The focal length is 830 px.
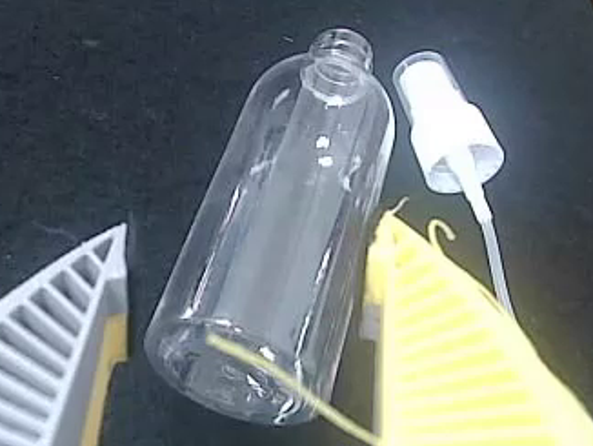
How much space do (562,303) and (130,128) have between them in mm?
139

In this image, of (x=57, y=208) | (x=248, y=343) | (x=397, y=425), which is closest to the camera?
(x=397, y=425)

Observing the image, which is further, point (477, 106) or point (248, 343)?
point (477, 106)

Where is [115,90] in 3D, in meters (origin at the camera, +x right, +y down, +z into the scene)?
(-0.059, -0.043, 0.262)

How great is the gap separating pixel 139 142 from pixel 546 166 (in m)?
0.136

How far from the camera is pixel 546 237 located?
26.6 cm

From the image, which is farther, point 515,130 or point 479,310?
point 515,130

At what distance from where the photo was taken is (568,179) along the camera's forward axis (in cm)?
28.3

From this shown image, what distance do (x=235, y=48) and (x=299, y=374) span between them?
0.166 m

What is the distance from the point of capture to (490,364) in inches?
4.31

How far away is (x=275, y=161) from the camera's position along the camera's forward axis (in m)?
0.164

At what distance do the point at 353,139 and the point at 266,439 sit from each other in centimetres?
8.2

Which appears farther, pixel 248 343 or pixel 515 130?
pixel 515 130

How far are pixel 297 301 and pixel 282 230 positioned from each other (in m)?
0.014

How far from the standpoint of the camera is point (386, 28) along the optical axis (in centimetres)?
30.9

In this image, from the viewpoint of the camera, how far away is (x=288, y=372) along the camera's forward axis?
0.478 ft

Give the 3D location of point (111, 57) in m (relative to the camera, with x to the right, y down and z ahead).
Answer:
(-0.062, -0.055, 0.270)

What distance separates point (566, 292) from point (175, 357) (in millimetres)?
143

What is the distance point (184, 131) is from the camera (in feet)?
0.849

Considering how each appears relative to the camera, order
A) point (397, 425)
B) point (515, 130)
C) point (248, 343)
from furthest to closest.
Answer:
1. point (515, 130)
2. point (248, 343)
3. point (397, 425)

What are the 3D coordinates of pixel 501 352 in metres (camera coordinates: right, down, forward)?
(0.026, 0.016, 0.111)

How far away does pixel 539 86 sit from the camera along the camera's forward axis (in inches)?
12.12

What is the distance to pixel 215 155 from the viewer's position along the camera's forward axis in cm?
25.6
